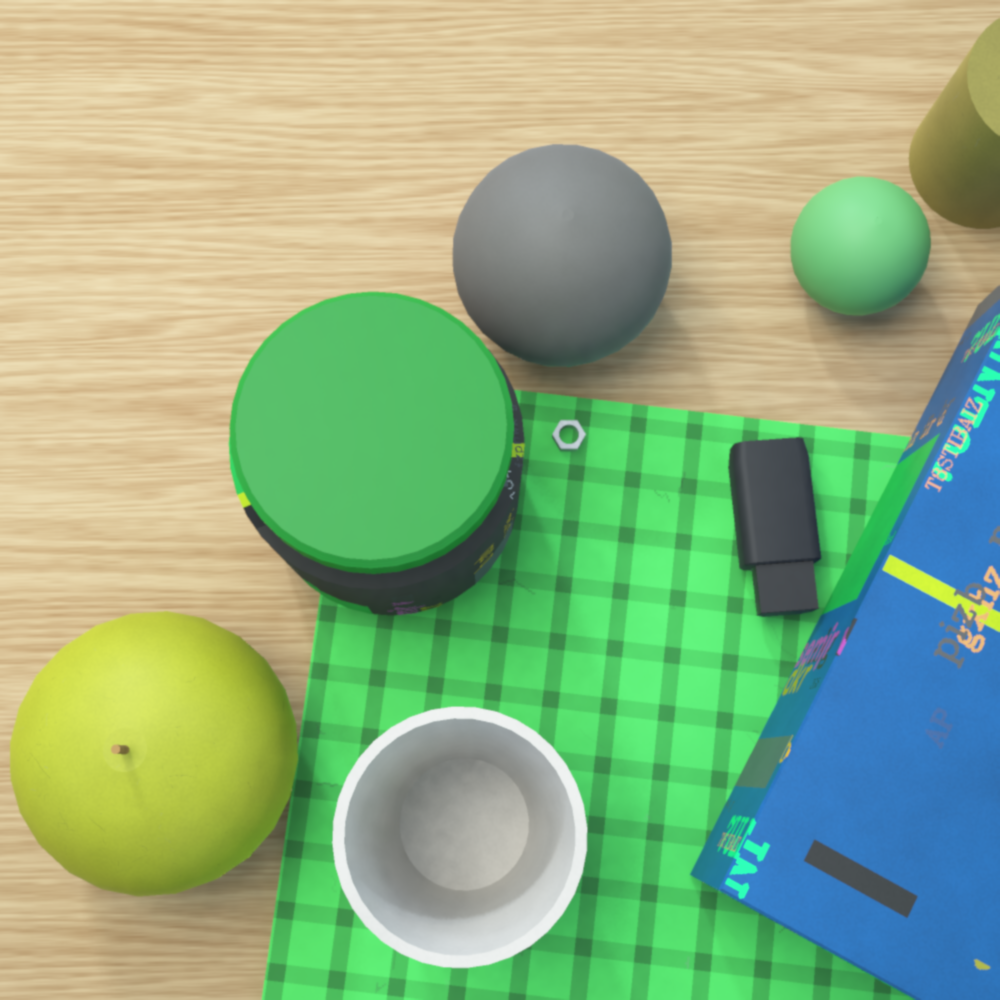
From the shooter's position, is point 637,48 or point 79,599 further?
point 637,48

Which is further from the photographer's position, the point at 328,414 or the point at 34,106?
the point at 34,106

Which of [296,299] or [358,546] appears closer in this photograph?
[358,546]

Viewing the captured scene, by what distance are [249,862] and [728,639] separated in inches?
6.76

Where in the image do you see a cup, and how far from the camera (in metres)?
[459,837], 0.456 metres

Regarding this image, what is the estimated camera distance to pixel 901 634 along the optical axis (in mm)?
413

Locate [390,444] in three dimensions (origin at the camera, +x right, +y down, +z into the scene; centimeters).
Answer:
(-3.0, -1.5, 38.5)

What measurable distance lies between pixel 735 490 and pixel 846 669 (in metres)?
0.081

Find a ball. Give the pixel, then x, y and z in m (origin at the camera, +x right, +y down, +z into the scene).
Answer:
(860, 246), at (0.115, -0.081, 0.454)

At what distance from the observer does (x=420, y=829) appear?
456 mm

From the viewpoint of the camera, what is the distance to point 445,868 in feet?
1.489

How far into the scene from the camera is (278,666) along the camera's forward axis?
47.1 cm

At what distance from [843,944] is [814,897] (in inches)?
0.58

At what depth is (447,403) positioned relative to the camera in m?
0.387

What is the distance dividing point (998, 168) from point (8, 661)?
35.9 cm

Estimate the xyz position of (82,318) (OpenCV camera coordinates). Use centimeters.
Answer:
(-14.4, -6.3, 49.3)

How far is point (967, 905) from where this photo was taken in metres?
0.400

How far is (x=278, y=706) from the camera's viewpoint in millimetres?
419

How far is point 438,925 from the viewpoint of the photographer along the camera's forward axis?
1.321ft
